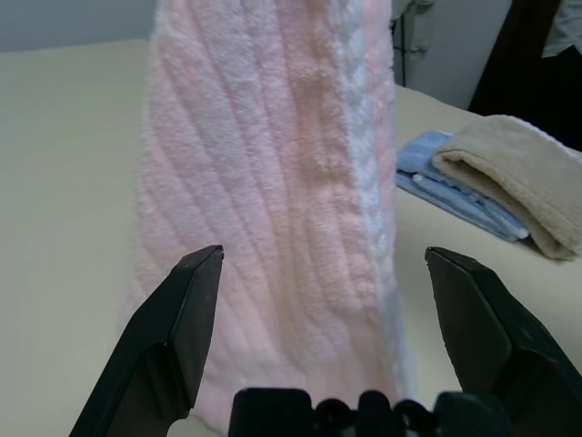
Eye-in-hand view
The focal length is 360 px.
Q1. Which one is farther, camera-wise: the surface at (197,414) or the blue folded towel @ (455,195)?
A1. the blue folded towel @ (455,195)

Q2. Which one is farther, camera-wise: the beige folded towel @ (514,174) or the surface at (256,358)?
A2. the beige folded towel @ (514,174)

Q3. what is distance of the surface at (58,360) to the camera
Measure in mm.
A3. 239mm

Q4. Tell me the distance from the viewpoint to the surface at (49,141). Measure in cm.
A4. 45.1cm

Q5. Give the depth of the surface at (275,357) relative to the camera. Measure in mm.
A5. 197mm

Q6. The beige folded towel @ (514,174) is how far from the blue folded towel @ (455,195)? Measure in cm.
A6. 6.4cm

